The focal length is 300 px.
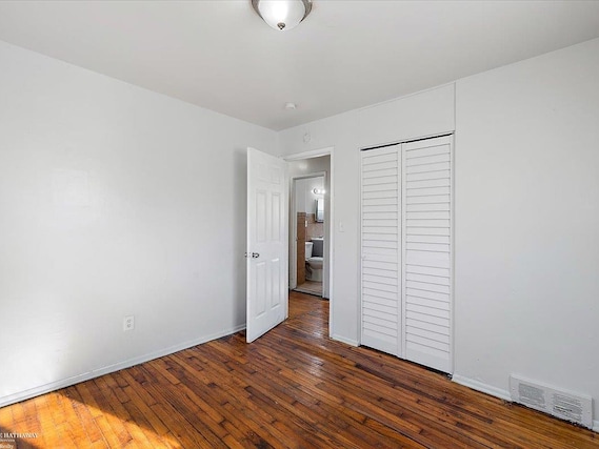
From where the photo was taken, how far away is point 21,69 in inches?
81.4

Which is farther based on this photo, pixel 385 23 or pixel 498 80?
pixel 498 80

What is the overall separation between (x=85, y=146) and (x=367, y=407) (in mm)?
2873

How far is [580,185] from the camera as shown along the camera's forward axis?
1895 mm

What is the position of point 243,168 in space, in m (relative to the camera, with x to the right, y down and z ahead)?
(-0.66, -0.65, 3.48)

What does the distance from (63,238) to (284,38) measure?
2.16 meters

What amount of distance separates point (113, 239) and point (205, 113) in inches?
61.0

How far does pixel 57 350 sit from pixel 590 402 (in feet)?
11.9

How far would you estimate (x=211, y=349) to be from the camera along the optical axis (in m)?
2.93

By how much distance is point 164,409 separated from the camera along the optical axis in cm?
199

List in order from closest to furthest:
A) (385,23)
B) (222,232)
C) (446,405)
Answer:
(385,23)
(446,405)
(222,232)

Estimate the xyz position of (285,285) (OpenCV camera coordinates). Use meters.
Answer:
(-0.18, 0.79, 3.81)

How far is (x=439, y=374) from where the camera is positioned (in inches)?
97.5

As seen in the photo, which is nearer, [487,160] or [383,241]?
[487,160]

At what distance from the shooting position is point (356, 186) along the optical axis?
3069 mm

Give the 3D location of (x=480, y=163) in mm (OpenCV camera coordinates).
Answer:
(1413, -476, 2294)

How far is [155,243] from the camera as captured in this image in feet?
9.02

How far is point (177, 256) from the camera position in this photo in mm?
2907

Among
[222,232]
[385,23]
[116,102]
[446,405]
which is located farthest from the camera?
[222,232]

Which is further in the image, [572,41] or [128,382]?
[128,382]

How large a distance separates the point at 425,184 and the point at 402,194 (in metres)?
0.22

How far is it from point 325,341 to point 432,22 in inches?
113

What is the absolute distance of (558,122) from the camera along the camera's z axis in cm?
197
